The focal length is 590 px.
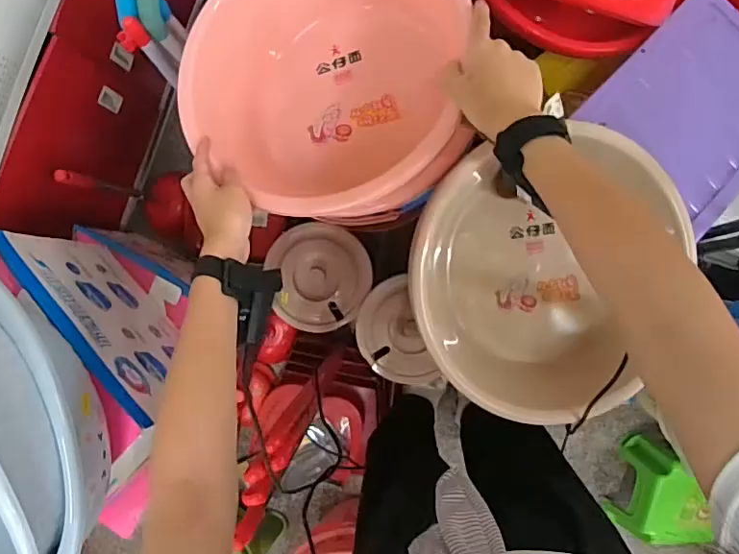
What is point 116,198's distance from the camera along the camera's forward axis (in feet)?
3.960

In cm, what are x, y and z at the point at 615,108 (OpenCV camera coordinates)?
(36.1, -23.0, 77.3)

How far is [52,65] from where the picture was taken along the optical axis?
844 millimetres

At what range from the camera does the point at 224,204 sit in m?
0.550

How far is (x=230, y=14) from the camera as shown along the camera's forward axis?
621 mm

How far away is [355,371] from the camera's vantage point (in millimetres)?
1356

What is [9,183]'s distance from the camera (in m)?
0.846

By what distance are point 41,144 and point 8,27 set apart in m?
0.234

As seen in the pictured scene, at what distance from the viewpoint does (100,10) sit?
2.974ft

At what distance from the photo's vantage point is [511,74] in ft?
1.525

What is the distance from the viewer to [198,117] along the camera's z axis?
0.627 meters

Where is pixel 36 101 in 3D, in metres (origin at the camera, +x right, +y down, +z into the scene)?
(-0.557, -0.280, 0.839)

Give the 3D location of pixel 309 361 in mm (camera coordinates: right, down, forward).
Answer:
(-136, 197, 1354)
